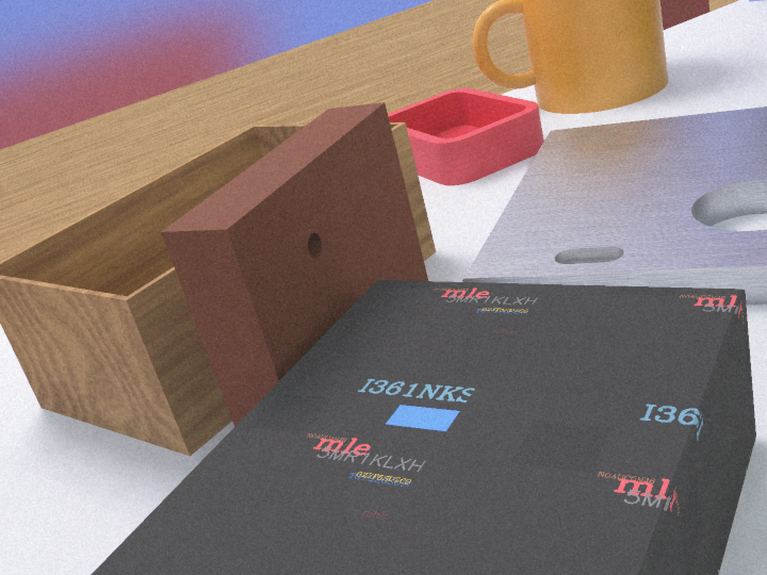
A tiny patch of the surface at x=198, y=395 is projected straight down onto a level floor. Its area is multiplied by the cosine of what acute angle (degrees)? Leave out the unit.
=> 90
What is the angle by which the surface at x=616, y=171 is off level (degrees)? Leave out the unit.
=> 0
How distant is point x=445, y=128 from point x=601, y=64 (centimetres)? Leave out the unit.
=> 11.1
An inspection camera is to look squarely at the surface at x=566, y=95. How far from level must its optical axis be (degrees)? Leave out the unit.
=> 0
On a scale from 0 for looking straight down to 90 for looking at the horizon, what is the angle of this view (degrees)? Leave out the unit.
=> 65
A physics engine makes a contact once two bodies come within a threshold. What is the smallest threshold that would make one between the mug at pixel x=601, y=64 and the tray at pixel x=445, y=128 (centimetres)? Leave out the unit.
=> 1.4
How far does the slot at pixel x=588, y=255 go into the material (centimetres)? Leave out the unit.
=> 0.5
